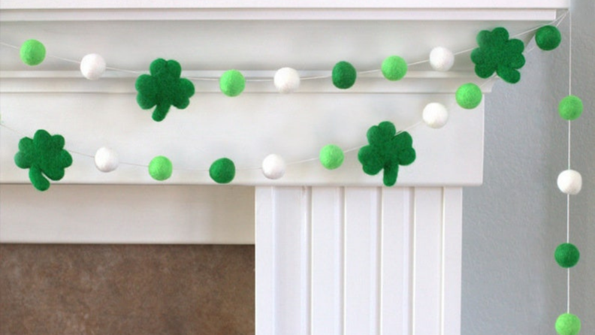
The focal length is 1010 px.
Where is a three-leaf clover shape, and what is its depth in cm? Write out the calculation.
Location: (386, 152)
Opposite edges: (384, 183), (394, 125)
Apparent size = √((394 − 384)² + (183 − 125)²) = 59 px
Real size ≈ 5.1 cm
Depth = focal length × real size ÷ apparent size = 1010 × 5.1 ÷ 59 = 87.3 cm
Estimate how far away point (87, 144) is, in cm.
91.9
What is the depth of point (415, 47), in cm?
86.6
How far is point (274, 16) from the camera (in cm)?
83.9
